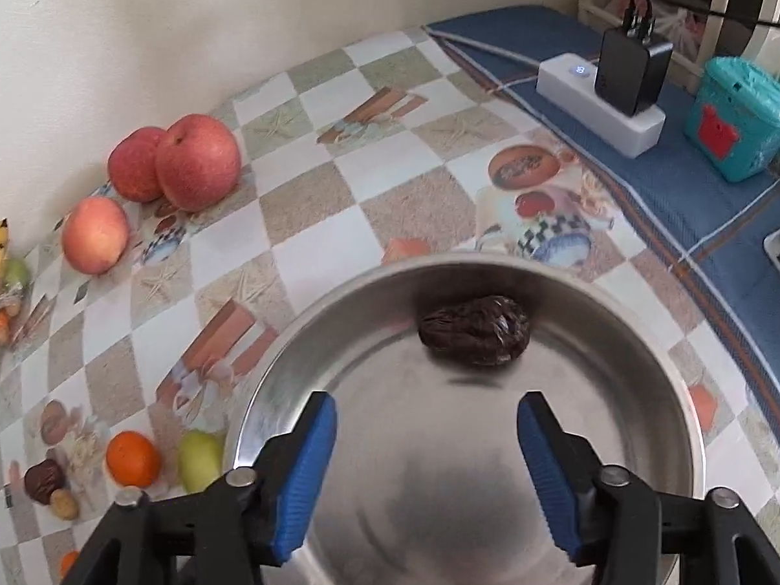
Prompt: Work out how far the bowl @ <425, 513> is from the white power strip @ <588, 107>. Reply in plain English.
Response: approx 12.1 inches

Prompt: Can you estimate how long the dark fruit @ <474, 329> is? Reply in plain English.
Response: 2.2 inches end to end.

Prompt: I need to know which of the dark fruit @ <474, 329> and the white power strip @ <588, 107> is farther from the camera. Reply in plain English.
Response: The white power strip is further.

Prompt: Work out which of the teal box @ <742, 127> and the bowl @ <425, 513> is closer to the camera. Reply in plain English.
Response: The bowl is nearer.

